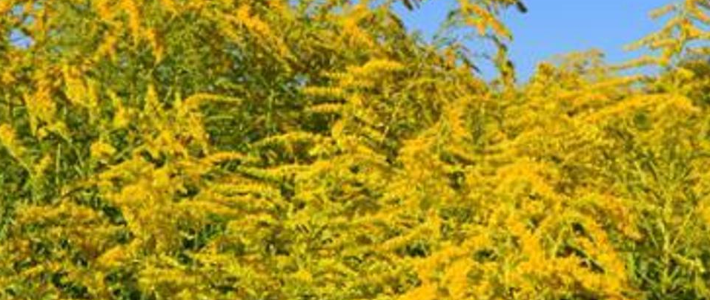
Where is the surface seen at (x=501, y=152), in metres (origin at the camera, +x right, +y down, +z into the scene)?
(0.41, 0.01, 3.51)

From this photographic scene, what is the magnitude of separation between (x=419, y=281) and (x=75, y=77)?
1.44 meters

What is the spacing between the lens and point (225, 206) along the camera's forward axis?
8.94ft

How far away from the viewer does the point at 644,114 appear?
4.30 meters

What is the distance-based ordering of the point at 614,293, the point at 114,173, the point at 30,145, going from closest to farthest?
the point at 614,293 → the point at 114,173 → the point at 30,145

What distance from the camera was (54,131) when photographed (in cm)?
334

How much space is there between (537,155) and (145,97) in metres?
1.27

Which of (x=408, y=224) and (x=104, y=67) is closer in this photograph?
(x=408, y=224)

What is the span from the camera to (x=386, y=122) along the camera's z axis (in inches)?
168

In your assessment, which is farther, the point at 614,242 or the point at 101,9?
the point at 101,9

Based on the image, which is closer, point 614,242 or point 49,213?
point 49,213

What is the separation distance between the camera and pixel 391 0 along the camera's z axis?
515 cm

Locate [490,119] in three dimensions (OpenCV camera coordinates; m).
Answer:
(0.49, -0.11, 4.47)

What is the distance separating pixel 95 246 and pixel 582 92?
1.90 meters

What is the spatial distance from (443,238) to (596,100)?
134 centimetres

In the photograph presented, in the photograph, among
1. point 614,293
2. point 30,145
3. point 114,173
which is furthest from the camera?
point 30,145

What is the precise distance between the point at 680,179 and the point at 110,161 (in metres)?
1.56

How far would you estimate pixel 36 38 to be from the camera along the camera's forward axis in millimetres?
4056

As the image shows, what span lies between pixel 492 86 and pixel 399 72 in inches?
16.2

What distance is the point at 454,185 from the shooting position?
3601 millimetres

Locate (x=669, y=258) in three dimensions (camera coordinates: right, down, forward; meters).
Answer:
(0.78, 0.27, 3.11)

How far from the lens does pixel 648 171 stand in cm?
358

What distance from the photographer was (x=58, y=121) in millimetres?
3155
